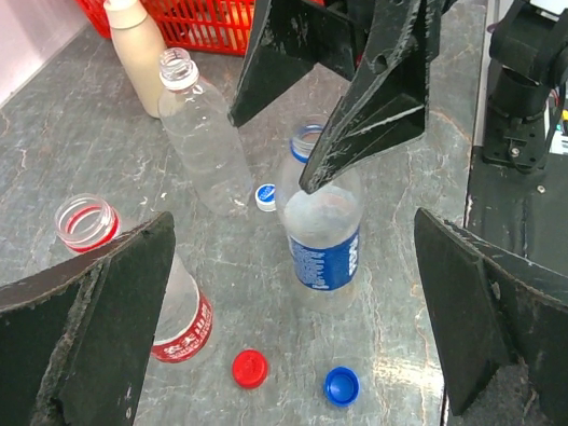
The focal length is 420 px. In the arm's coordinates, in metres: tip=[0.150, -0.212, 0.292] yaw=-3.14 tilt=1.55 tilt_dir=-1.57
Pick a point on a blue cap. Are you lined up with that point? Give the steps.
Blue cap: pixel (342, 385)
Spot straight below the gripper: (337, 395)
Gap right in the image: about 0.005 m
Gap up in the image: about 0.007 m
Image right, in the arm's axes = (cos(yaw), sin(yaw)) = (cos(-3.14), sin(-3.14)) = (-1.000, -0.002)
Image up, in the arm's axes = (-sin(yaw), cos(yaw)) = (0.002, -1.000)
Move = gap right * image right + gap up * image up = 0.005 * (-1.000, -0.002) + 0.007 * (0.002, -1.000) = (-0.005, -0.007) m
Target = tip + move = (0.150, -0.212) + (-0.005, -0.007) = (0.145, -0.219) m
Distance to move = sqrt((-0.005)^2 + (-0.007)^2) = 0.009 m
Lined up (within 0.02 m)? 0.009 < 0.02, so yes
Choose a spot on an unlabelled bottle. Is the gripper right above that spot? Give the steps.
Unlabelled bottle: pixel (193, 108)
Spot straight below the gripper: (337, 395)
Gap right in the image: about -0.105 m
Gap up in the image: about 0.195 m
Image right, in the arm's axes = (cos(yaw), sin(yaw)) = (cos(-3.14), sin(-3.14)) = (-1.000, -0.002)
Image up, in the arm's axes = (-sin(yaw), cos(yaw)) = (0.002, -1.000)
Move = gap right * image right + gap up * image up = -0.105 * (-1.000, -0.002) + 0.195 * (0.002, -1.000) = (0.105, -0.195) m
Target = tip + move = (0.150, -0.212) + (0.105, -0.195) = (0.255, -0.407) m
Distance to move = sqrt(0.105^2 + (-0.195)^2) = 0.221 m
Lined up (within 0.02 m)? 0.221 >= 0.02, so no
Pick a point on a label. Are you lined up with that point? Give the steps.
Label: pixel (322, 269)
Spot straight below the gripper: (337, 395)
Gap right in the image: about -0.001 m
Gap up in the image: about 0.063 m
Image right, in the arm's axes = (cos(yaw), sin(yaw)) = (cos(-3.14), sin(-3.14)) = (-1.000, -0.002)
Image up, in the arm's axes = (-sin(yaw), cos(yaw)) = (0.002, -1.000)
Move = gap right * image right + gap up * image up = -0.001 * (-1.000, -0.002) + 0.063 * (0.002, -1.000) = (0.001, -0.063) m
Target = tip + move = (0.150, -0.212) + (0.001, -0.063) = (0.151, -0.275) m
Distance to move = sqrt(0.001^2 + (-0.063)^2) = 0.063 m
Lined up (within 0.02 m)? 0.063 >= 0.02, so no
